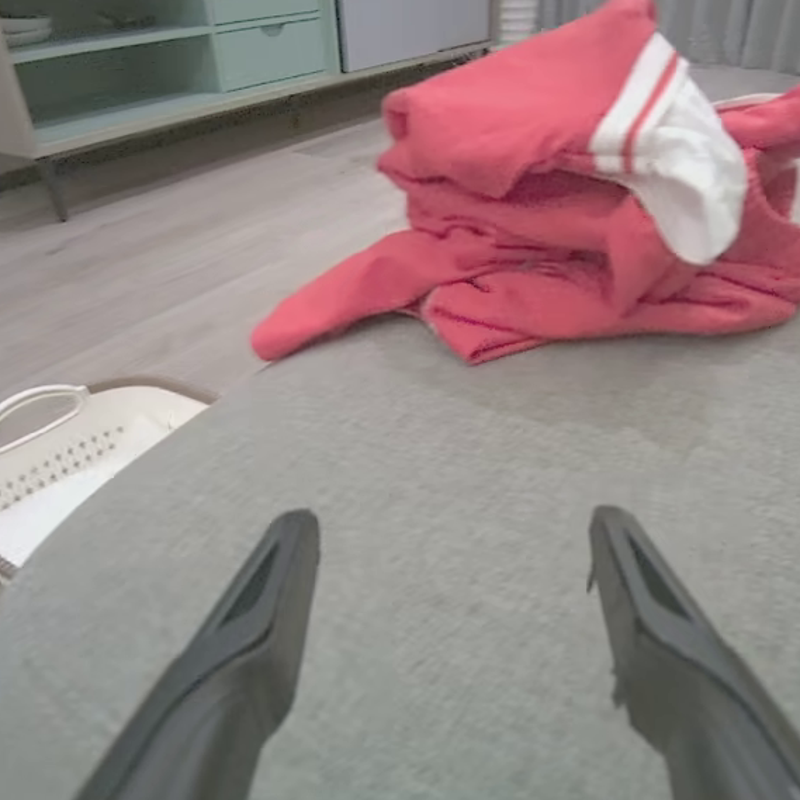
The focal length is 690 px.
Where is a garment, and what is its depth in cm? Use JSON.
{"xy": [598, 189], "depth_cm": 25.3}
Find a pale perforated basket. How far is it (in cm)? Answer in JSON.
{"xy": [10, 488], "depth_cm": 63.4}
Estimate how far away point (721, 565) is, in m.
0.191
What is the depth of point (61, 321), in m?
1.153
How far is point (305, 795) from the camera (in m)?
0.158
